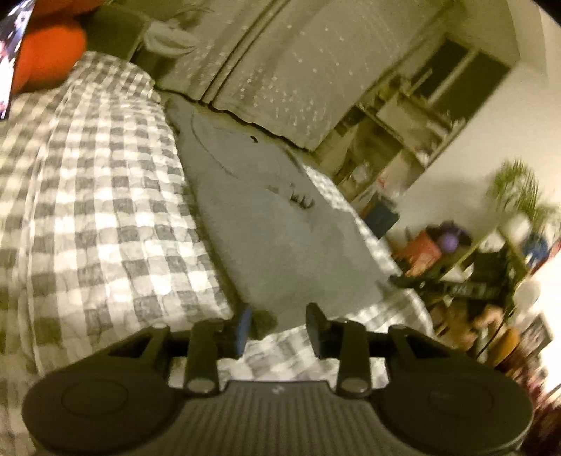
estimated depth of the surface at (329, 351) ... 0.1 metres.
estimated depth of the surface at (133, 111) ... 0.3 metres.
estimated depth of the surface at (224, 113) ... 1.8 metres.
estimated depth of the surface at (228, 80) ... 1.5 metres.
